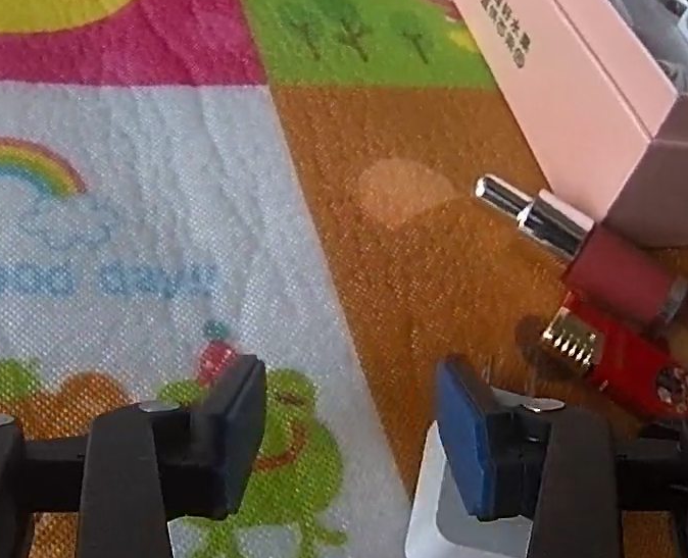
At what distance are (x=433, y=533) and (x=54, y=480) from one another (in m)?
0.10

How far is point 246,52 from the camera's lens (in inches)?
11.01

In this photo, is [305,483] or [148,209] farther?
[148,209]

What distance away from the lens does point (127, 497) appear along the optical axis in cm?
7.9

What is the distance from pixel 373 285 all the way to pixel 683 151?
0.347ft

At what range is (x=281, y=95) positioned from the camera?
268 millimetres

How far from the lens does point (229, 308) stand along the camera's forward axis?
20.8 centimetres

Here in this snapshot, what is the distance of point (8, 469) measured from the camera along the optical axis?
0.274ft

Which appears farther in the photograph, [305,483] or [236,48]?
[236,48]

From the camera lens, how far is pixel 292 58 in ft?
0.93

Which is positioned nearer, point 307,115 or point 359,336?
point 359,336

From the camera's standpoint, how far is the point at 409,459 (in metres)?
0.19

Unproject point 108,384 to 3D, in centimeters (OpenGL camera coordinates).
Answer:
(-5.8, -2.7, -18.3)

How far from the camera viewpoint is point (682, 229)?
0.26m

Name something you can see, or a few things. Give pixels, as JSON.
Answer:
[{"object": "white charger", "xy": [464, 536]}]

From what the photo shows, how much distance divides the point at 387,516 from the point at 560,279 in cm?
10.6

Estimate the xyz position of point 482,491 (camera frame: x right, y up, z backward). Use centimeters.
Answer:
(1.9, -3.0, -10.3)

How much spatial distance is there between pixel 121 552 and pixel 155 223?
6.23 inches
